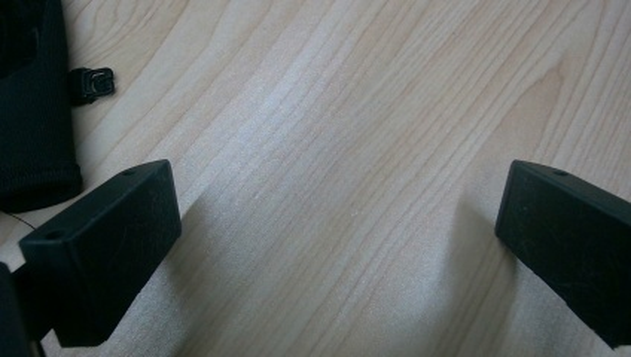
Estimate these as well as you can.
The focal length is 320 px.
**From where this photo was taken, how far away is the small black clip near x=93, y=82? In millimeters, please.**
111 mm

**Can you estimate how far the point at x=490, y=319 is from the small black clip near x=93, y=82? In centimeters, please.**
14.5 cm

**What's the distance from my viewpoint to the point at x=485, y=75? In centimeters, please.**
11.7 cm

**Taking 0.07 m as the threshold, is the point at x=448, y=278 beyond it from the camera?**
yes

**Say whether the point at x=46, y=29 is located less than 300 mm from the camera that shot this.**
yes

